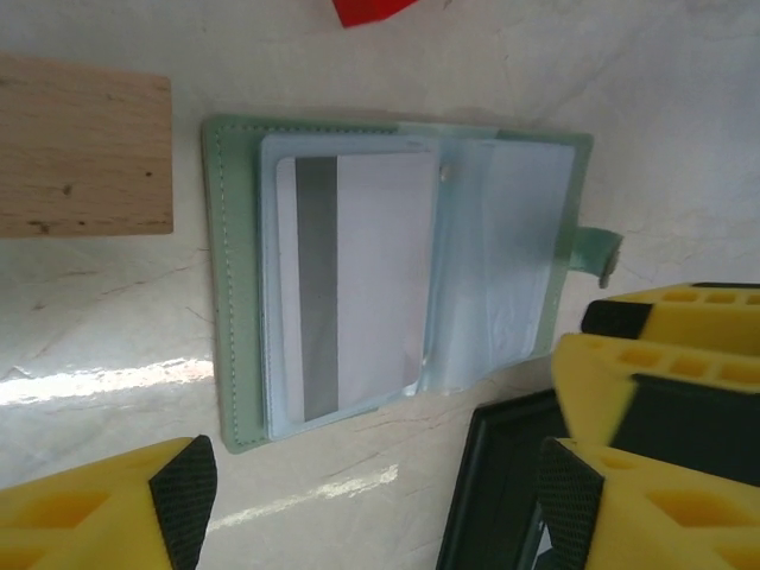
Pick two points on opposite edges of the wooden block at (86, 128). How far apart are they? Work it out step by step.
True size ≈ 2.9 cm
Edges: (86, 67), (86, 234)
Apparent size = 234 − 67 = 167 px
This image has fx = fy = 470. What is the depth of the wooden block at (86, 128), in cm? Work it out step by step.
Depth = focal length × true size ÷ apparent size = 470 × 2.9 ÷ 167 = 8.2 cm
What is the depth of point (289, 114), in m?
0.129
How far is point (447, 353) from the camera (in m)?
0.179
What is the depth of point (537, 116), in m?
0.182
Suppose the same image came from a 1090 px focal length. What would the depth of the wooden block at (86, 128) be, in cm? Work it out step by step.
Depth = focal length × true size ÷ apparent size = 1090 × 2.9 ÷ 167 = 18.9 cm
